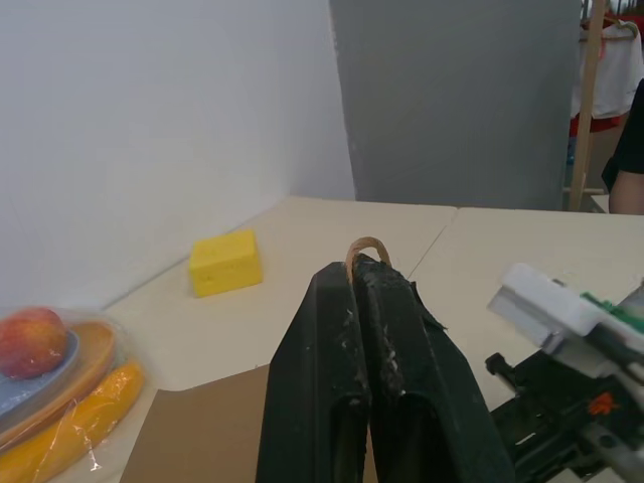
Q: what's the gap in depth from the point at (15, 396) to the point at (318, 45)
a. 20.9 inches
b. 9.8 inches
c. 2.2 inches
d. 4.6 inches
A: a
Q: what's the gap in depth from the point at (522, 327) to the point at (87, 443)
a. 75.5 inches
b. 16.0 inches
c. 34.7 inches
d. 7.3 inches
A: d
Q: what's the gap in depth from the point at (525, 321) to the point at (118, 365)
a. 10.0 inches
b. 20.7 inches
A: a
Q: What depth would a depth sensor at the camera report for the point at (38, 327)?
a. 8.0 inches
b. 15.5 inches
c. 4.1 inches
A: b
